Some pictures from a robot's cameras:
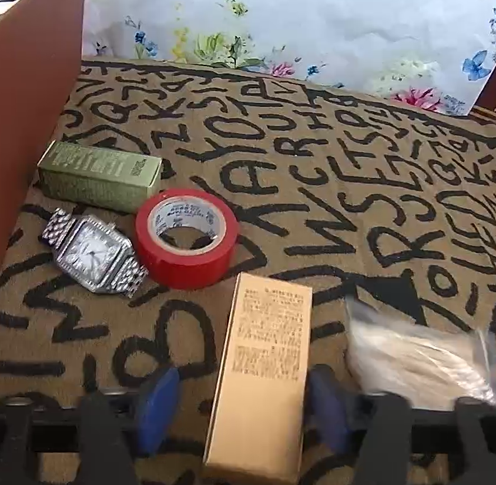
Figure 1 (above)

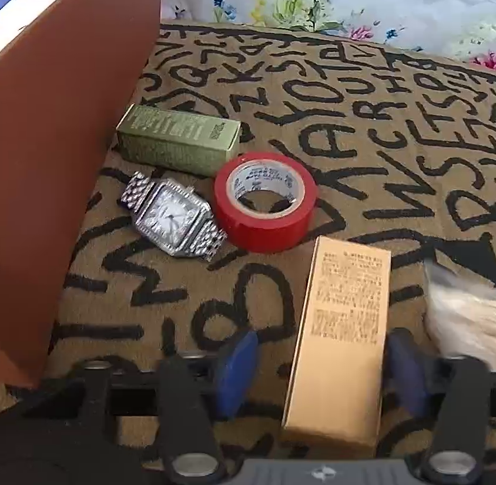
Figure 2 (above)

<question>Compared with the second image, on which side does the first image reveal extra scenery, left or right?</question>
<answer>right</answer>
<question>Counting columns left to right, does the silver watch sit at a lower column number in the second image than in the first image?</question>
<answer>no</answer>
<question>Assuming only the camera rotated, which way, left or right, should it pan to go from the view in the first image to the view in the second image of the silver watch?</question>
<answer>left</answer>
